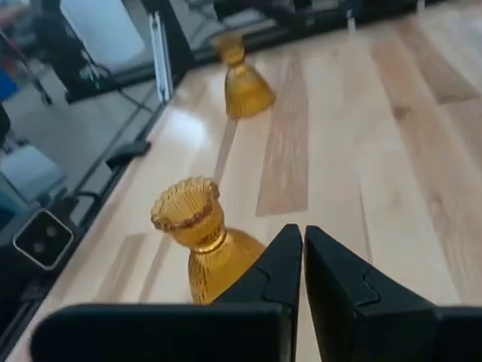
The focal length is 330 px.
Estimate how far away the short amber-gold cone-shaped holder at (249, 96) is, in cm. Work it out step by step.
Physical size ≈ 9.7 cm
Edge pixels: (236, 34), (252, 115)
Size in pixels = √((252 - 236)² + (115 - 34)²) = 83 px
Depth = focal length × physical size / size in pixels = 330 × 9.7 / 83 = 38.6 cm
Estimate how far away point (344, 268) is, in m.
0.07
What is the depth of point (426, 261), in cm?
20.4
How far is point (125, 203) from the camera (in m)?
0.35
